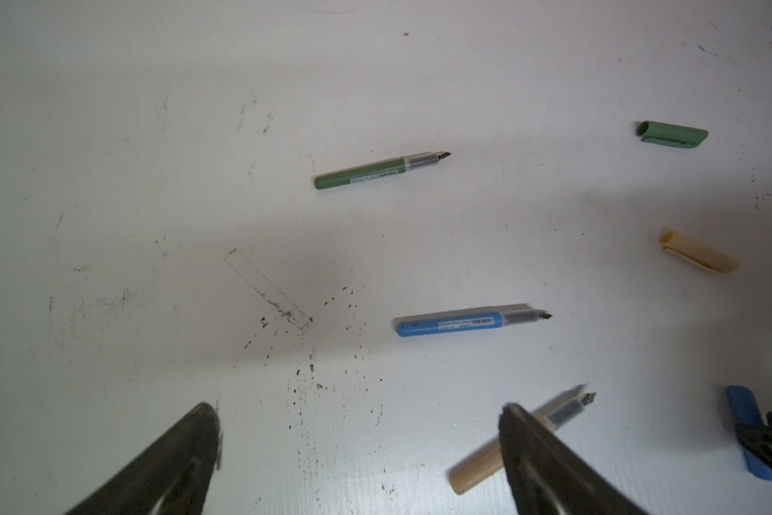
Q: If air were blown at the green pen cap near (x=679, y=136) from the outside inward toward the photo's middle, which way would the green pen cap near (x=679, y=136) be pushed, left or right?
A: left
Q: Should a hand pushing the green pen cap near (x=679, y=136) toward the gripper rest on its left side, camera's view?
A: no
